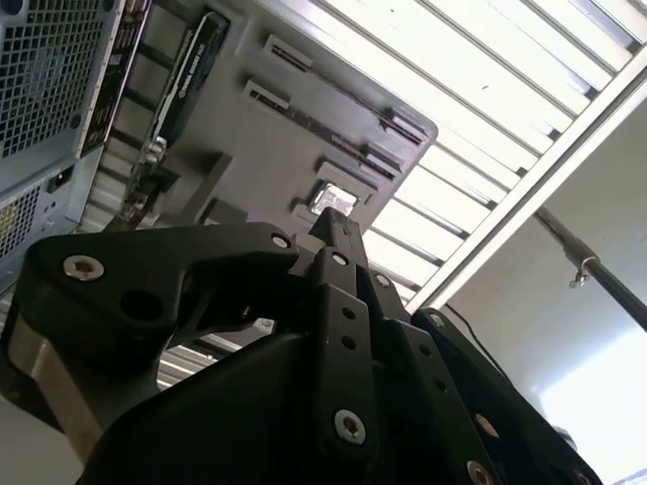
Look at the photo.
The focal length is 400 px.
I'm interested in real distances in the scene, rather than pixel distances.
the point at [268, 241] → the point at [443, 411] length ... 2.3 inches
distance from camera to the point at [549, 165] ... 14.2 inches
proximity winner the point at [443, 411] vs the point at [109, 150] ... The point at [443, 411]
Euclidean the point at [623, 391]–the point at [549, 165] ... 64.7 inches
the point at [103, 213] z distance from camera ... 15.5 inches
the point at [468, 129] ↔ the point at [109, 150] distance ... 12.6 inches
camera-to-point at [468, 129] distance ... 13.6 inches
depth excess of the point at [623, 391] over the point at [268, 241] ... 56.0 inches
